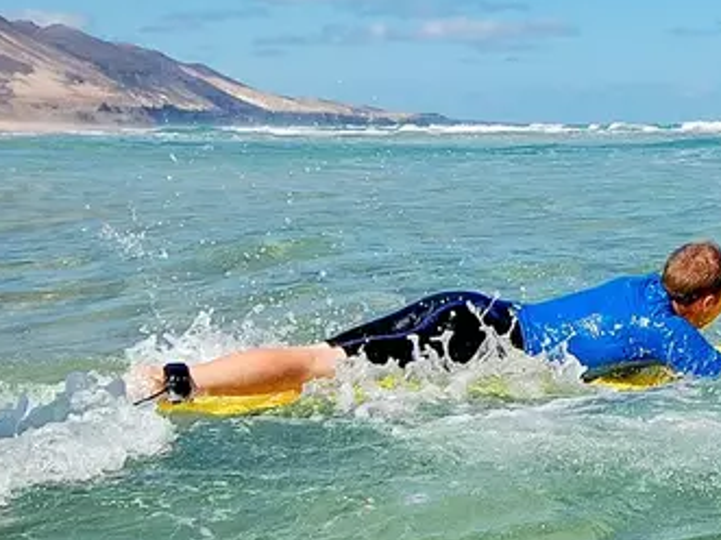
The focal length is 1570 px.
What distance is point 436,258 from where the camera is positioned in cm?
1396

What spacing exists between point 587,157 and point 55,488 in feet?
106

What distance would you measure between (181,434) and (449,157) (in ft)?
108

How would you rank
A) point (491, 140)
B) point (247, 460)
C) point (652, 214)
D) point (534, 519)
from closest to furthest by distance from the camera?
point (534, 519), point (247, 460), point (652, 214), point (491, 140)

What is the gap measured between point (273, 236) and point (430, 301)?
8.57 m

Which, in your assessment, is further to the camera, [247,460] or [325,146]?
[325,146]

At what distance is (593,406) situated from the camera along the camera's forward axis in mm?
6969

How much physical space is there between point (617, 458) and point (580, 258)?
26.3ft

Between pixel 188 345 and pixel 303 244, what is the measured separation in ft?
20.0

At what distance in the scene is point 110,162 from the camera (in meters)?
34.7

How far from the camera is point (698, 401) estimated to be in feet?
22.8

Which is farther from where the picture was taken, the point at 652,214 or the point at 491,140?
the point at 491,140

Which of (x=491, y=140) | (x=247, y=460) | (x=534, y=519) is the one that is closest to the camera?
(x=534, y=519)

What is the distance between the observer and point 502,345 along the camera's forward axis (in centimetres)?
741

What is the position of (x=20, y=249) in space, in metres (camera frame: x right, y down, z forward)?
(-3.12, -0.19, 15.25)

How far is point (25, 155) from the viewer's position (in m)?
37.5

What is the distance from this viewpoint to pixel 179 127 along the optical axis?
2789 inches

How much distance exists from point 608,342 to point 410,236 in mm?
9007

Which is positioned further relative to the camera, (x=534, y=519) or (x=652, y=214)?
(x=652, y=214)

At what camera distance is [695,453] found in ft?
19.5

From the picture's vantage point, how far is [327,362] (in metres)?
7.30

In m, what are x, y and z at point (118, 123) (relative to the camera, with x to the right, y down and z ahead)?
(-10.35, -6.40, 70.88)

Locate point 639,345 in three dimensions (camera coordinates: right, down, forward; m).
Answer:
(1.29, 0.35, 7.21)
